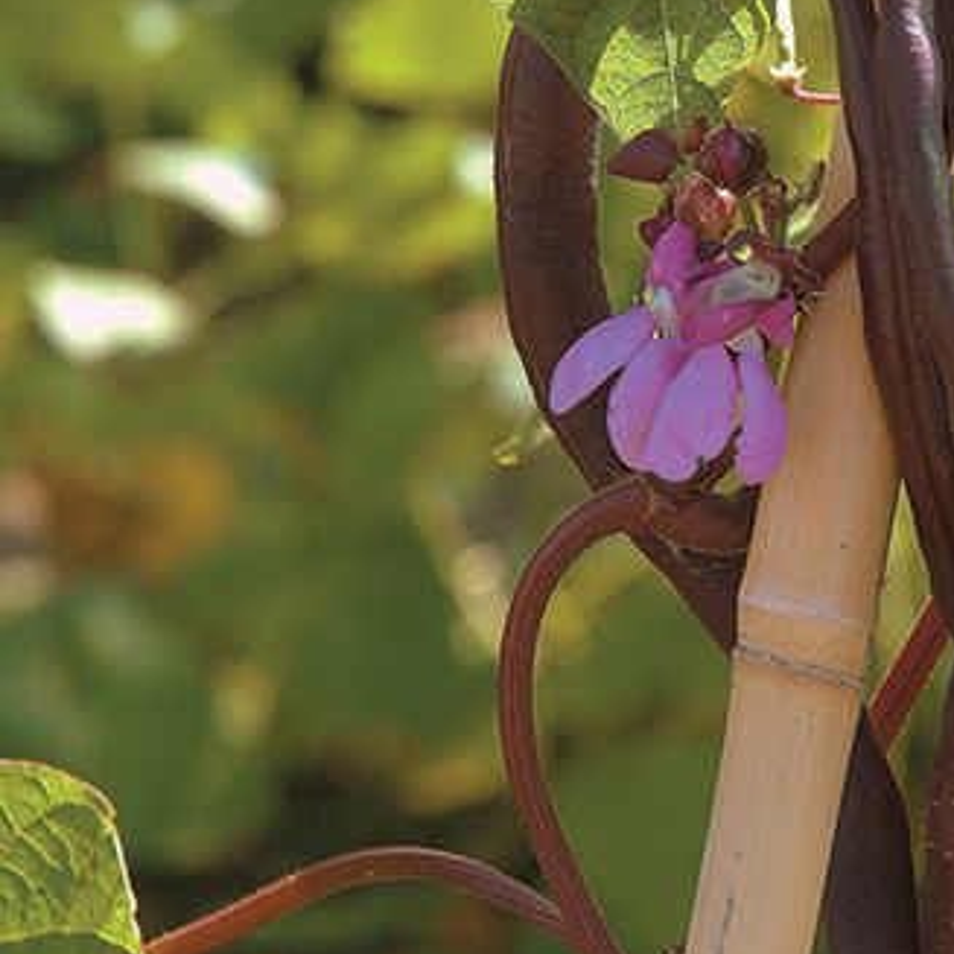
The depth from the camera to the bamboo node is 49.2 centimetres.
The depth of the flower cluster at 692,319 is 48.2 centimetres.
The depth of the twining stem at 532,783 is 49.8 centimetres.
